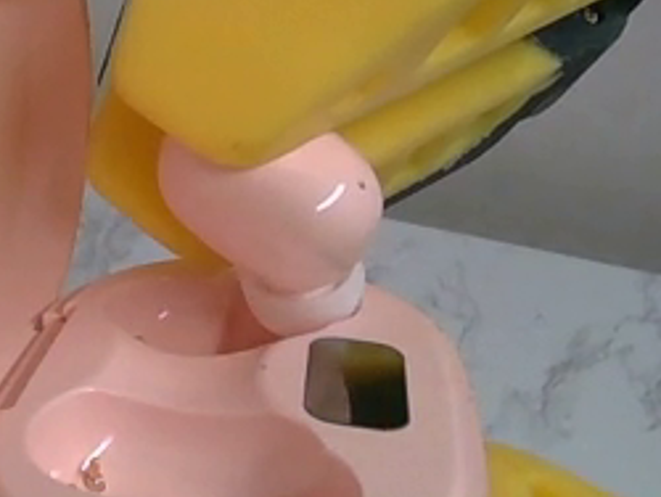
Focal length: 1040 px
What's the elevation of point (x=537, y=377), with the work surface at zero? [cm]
0.0
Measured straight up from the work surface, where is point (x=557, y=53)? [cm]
34.2
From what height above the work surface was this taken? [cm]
39.8
